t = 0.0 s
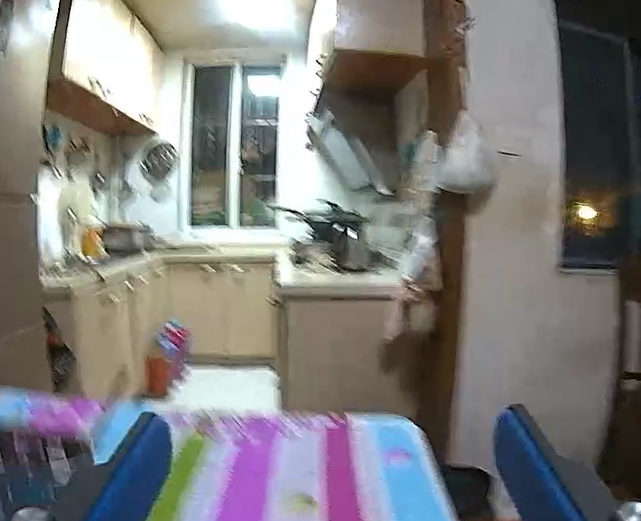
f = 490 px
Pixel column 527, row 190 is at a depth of 1.52 m.
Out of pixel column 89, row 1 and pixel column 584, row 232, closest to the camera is pixel column 584, row 232.
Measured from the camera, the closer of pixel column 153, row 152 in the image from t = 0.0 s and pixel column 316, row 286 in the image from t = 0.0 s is pixel column 316, row 286 in the image from t = 0.0 s.
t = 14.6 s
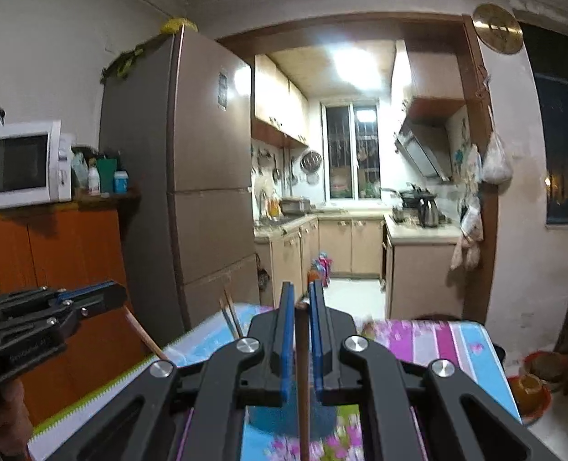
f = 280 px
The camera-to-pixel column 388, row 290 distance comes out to 1.87 m.
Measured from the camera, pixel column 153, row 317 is 1.12 m away.
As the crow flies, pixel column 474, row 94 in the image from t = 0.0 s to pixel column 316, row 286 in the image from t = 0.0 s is 0.88 m.
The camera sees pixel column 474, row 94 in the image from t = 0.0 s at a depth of 1.47 m.
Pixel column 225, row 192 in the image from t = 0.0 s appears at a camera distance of 3.72 m.
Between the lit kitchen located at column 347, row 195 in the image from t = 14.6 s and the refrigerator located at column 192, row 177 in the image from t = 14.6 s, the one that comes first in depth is the refrigerator.
